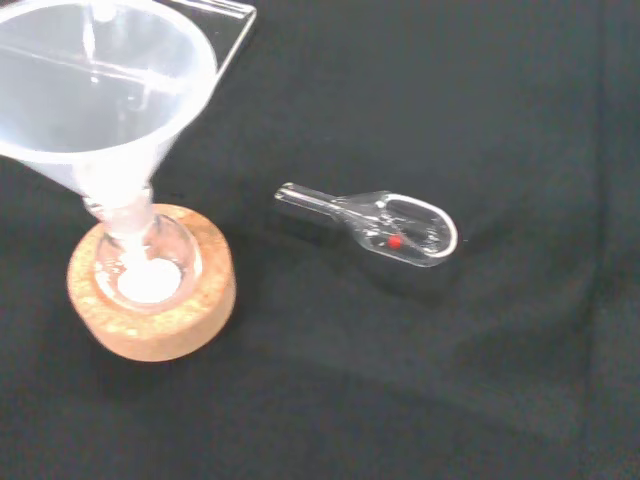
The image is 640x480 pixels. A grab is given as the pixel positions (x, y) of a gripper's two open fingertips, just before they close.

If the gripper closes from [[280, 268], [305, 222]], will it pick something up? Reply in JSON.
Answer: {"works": false, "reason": "misses"}

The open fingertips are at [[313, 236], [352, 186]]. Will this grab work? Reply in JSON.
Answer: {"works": true}

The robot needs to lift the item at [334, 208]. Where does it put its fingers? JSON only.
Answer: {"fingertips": [[346, 257], [379, 187]]}

